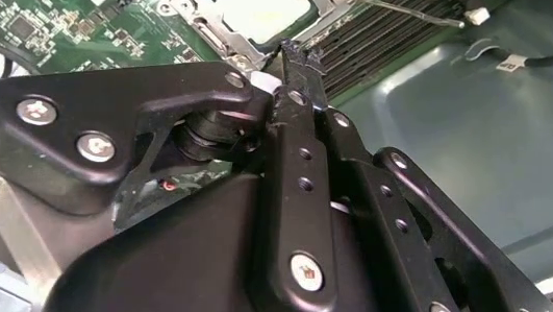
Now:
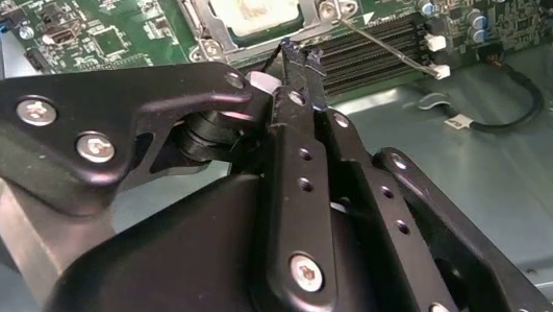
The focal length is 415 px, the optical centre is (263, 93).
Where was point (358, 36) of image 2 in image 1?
[378, 7]
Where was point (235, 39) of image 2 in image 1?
[259, 47]
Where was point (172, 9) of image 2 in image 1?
[193, 38]
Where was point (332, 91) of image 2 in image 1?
[372, 68]
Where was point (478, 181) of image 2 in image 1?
[546, 121]
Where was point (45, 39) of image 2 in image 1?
hidden
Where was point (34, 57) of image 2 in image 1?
hidden
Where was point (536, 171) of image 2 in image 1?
out of view
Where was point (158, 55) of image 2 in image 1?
hidden
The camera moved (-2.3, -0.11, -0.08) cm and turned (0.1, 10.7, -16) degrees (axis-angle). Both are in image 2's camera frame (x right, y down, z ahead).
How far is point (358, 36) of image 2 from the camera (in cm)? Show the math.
Same point in image 1: (378, 7)
Lens distortion: small
With the camera's turn undone = (378, 7) rotated by (-0.1, -10.7, 16) degrees = (317, 34)
Shift in x = 317 - 358 = -41 px
Pixels from centre = 317 - 263 = 54 px
Depth = (focal length * move right - pixels from centre * move ahead) / shift = (415 * (-2.3) - 54 * (-0.08)) / (-41) = (-954.5 - (-4.32)) / (-41) = -950.18 / (-41) = 23.2 cm
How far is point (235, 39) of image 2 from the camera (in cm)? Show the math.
Same point in image 1: (259, 47)
Lens distortion: small
With the camera's turn undone = (259, 47) rotated by (-0.1, -10.7, 16) degrees = (195, 37)
Shift in x = 195 - 235 = -40 px
Pixels from centre = 195 - 263 = -68 px
Depth = (focal length * move right - pixels from centre * move ahead) / shift = (415 * (-2.3) - (-68) * (-0.08)) / (-40) = (-954.5 - 5.44) / (-40) = -959.94 / (-40) = 24.0 cm
